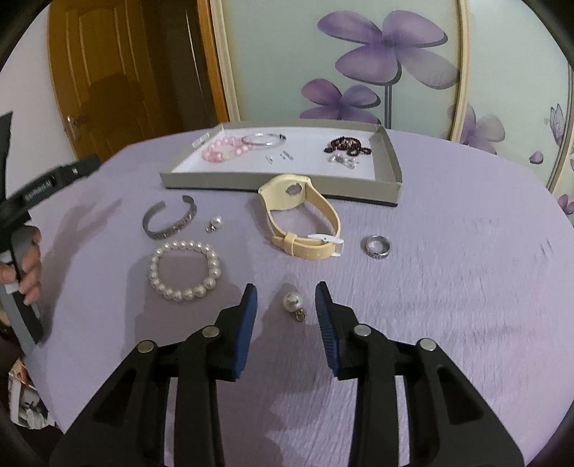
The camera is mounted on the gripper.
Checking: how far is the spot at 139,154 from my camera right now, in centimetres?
43 centimetres.
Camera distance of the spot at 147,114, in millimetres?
1247 millimetres.
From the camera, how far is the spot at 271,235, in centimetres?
19 centimetres.
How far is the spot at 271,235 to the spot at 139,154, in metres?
0.46 metres.
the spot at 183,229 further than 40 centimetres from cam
No.
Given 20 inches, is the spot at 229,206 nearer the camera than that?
Yes.
